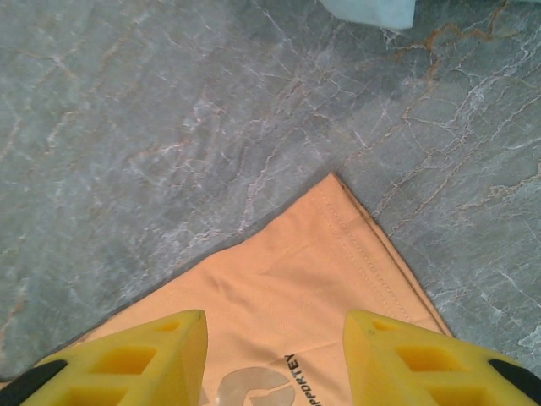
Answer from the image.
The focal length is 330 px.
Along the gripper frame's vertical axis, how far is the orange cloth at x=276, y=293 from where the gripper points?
down: 74 mm
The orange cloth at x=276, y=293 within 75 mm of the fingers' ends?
no
